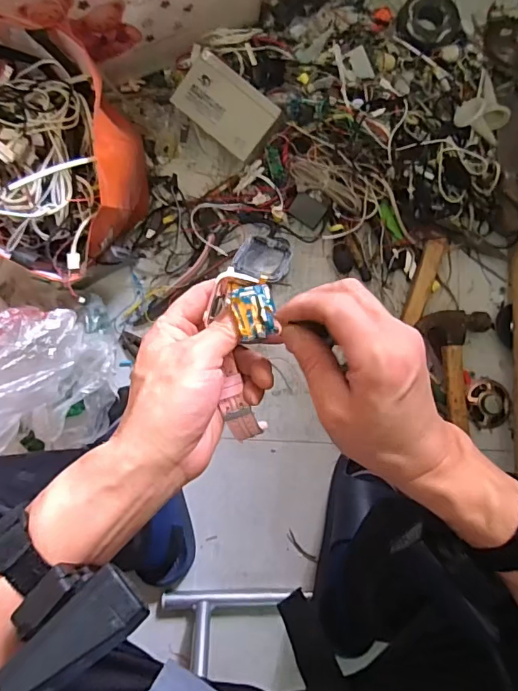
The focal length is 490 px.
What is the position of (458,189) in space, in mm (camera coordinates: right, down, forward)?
(304, -238, 725)

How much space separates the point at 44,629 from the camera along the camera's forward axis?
25.8cm

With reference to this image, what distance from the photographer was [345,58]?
761 millimetres

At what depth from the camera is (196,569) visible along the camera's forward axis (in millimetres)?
740

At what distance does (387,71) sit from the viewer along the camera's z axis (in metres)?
0.766

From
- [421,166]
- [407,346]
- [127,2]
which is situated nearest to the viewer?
[407,346]

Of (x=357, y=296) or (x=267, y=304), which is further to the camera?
(x=267, y=304)

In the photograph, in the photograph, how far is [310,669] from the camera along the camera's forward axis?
43.1cm

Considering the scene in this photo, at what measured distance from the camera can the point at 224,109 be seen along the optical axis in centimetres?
71.0

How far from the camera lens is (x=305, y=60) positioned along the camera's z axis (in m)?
0.763

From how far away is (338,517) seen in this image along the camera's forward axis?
0.700m

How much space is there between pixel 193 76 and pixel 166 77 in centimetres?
9.0

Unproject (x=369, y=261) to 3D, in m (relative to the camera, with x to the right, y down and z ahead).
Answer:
(0.176, -0.134, 0.765)

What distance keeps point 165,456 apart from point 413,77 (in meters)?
0.749

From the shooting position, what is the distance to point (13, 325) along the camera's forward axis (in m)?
0.539

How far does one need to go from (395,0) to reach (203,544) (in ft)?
3.122

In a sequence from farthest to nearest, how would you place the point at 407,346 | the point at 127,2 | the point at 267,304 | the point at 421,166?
the point at 421,166 → the point at 127,2 → the point at 267,304 → the point at 407,346

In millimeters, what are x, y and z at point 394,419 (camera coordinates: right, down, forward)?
(77, 42, 282)

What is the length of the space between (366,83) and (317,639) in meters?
0.740

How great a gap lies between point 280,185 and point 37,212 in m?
0.357

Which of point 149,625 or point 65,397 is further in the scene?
point 149,625

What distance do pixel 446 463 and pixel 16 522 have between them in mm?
252
